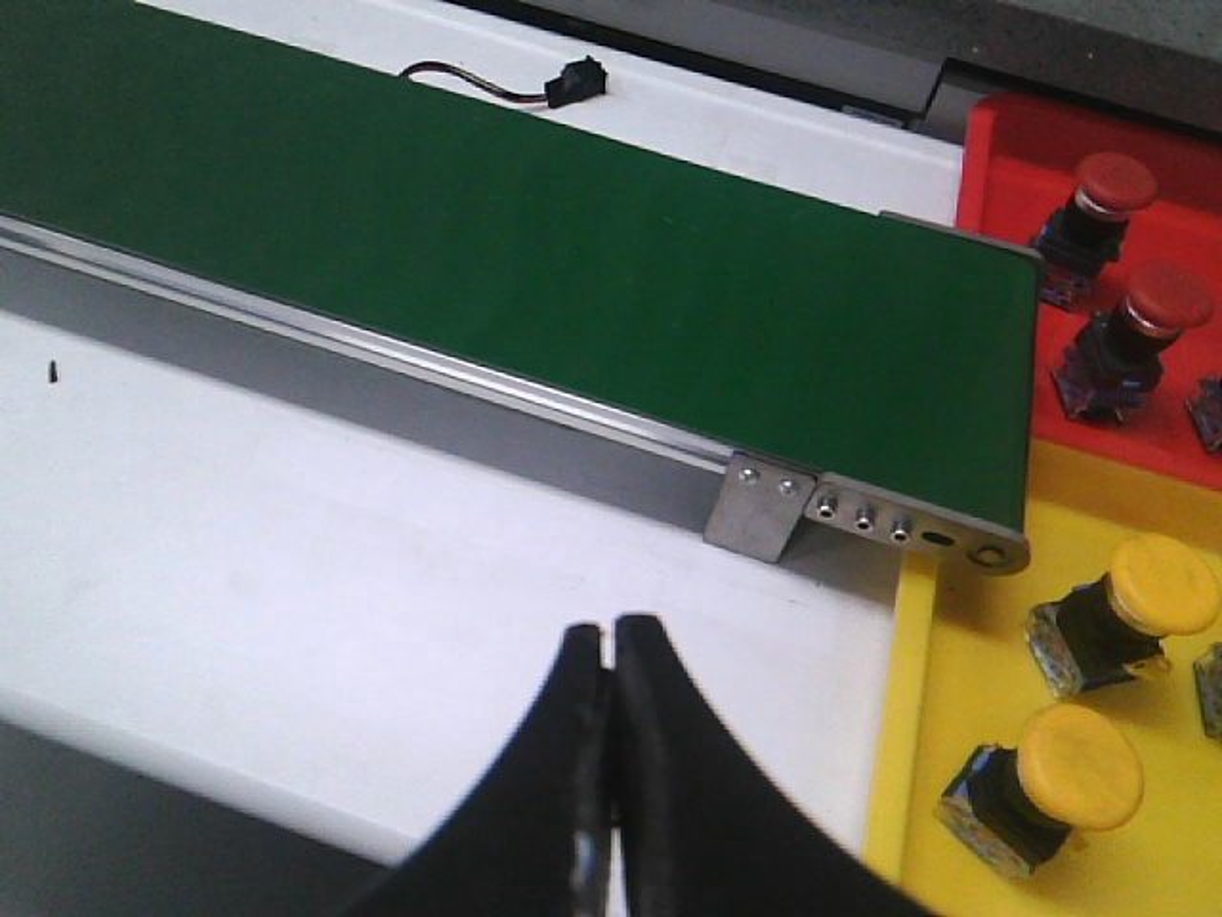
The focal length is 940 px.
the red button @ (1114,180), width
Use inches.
1.4

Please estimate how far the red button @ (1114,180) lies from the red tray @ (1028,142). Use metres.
0.126

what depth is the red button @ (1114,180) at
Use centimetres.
45.2

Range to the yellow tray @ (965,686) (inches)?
15.0

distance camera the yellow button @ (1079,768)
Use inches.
11.4

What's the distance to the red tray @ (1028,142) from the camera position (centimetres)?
56.5

